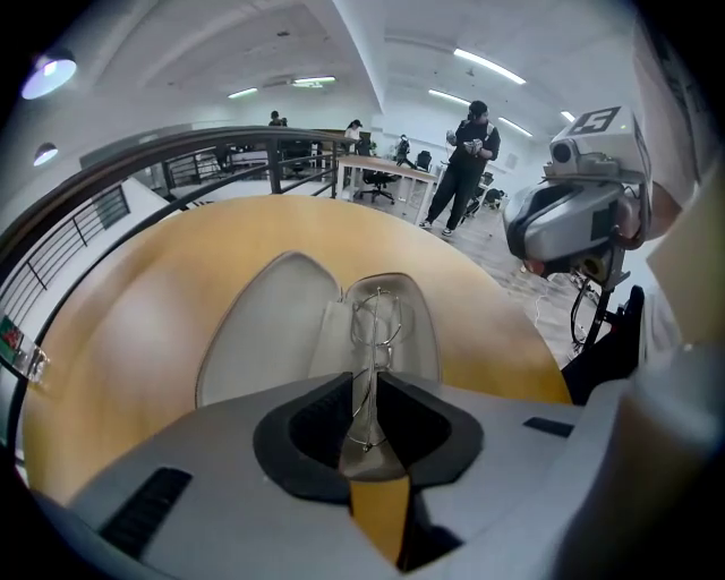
Which has the lower depth value, the spot at (381, 199) or the spot at (488, 242)? Pretty sure it's the spot at (488, 242).
Which has the lower depth value, the spot at (381, 249) or the spot at (385, 378)? Pretty sure it's the spot at (385, 378).
Which has the lower depth value, the spot at (224, 324) or the spot at (308, 237)? Pretty sure it's the spot at (224, 324).
